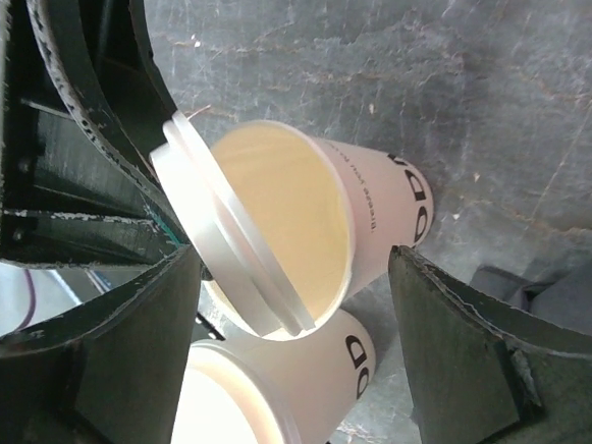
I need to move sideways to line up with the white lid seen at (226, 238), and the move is 0.019 m to the left.
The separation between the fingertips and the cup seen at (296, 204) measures 0.019 m.
